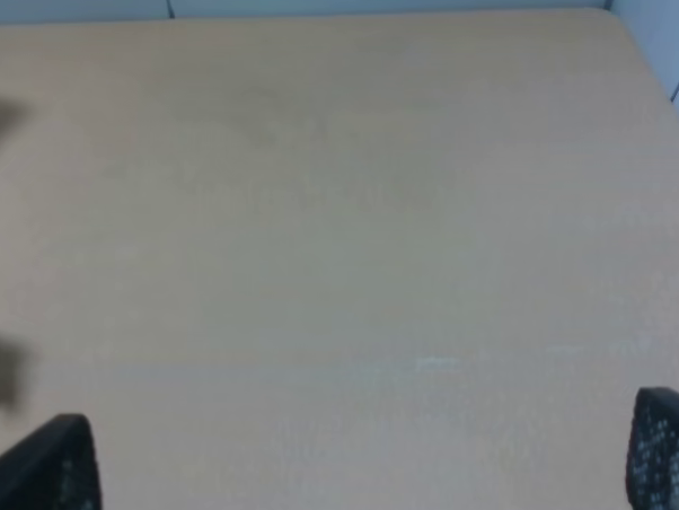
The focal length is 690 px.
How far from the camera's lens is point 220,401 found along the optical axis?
1.316 feet

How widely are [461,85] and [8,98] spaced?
38.1 centimetres

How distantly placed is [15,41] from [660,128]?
0.564 meters

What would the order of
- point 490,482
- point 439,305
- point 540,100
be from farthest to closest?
1. point 540,100
2. point 439,305
3. point 490,482

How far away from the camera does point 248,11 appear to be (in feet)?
2.152

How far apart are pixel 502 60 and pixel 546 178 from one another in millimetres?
154

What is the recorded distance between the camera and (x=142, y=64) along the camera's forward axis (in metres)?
0.608

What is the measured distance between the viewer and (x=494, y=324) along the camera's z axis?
440mm

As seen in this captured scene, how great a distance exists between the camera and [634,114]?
582 millimetres

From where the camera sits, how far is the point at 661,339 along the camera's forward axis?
1.431ft

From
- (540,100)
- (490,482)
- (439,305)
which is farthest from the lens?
(540,100)

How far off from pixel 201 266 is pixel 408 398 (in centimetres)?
16.6

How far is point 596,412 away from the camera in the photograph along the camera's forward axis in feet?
1.319

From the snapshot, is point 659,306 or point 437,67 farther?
point 437,67

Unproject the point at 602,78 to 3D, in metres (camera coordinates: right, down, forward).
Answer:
(0.232, -0.155, 0.614)

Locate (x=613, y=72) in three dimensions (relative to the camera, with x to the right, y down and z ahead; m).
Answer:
(0.243, -0.162, 0.619)

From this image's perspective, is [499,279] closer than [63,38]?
Yes

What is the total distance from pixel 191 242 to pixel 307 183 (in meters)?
0.100

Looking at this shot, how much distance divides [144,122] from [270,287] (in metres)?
0.199

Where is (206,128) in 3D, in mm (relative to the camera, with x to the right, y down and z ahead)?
(-107, -103, 556)

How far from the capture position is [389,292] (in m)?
0.454

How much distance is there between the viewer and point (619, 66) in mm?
627

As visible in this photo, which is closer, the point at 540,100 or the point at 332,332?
the point at 332,332
